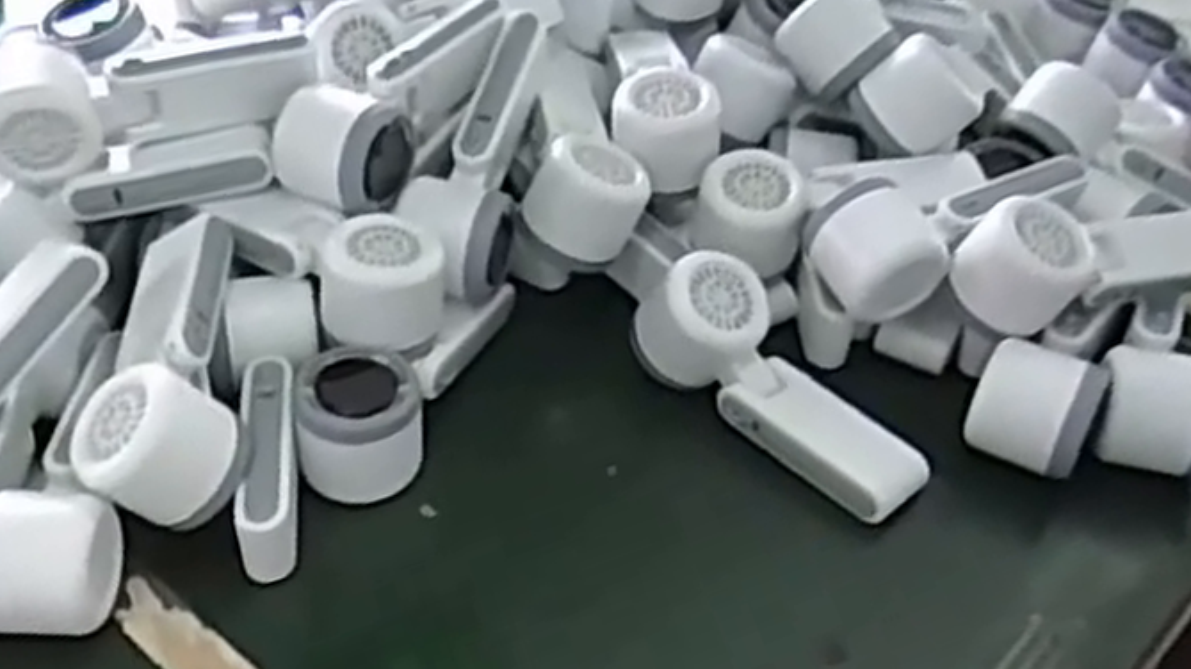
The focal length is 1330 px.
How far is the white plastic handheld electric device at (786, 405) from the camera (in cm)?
66.0
